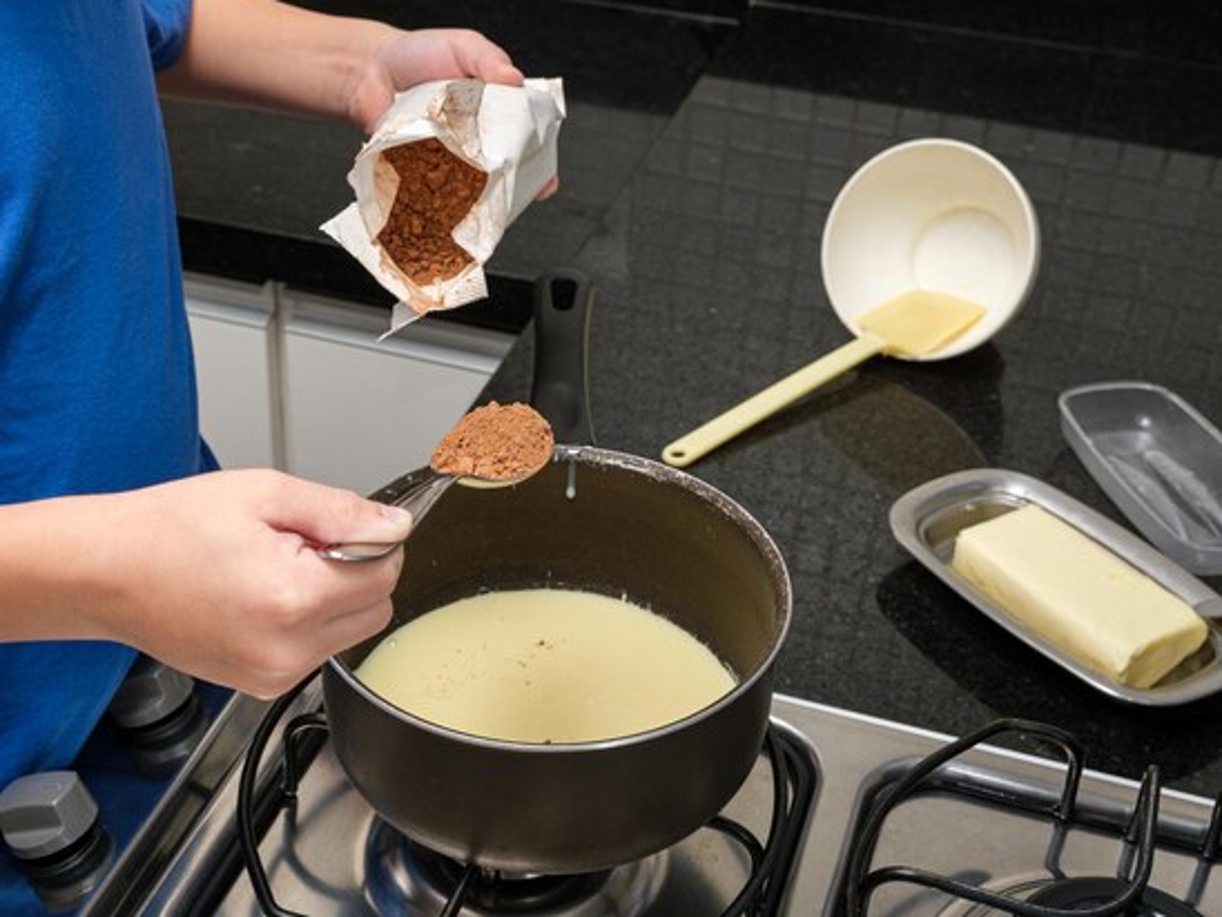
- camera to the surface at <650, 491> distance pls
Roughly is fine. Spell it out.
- thirty-seven inches
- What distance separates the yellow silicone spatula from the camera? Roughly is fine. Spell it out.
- forty-nine inches
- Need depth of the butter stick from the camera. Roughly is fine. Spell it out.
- forty inches
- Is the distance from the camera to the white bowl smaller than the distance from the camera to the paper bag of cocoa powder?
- no
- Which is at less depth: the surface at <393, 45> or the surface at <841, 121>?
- the surface at <393, 45>
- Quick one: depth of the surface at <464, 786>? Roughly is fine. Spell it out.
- thirty-two inches
